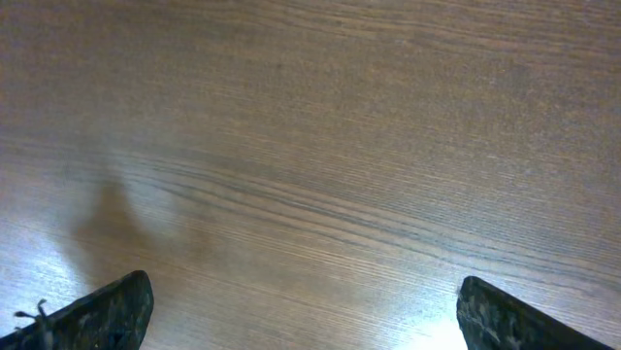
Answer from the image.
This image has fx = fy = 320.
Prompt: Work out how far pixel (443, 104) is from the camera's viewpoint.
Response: 26 cm.

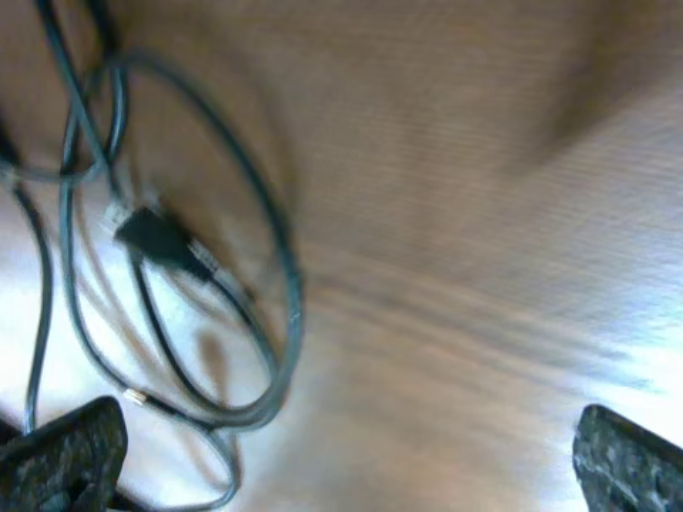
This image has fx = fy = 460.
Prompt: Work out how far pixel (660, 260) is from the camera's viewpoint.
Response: 12 cm.

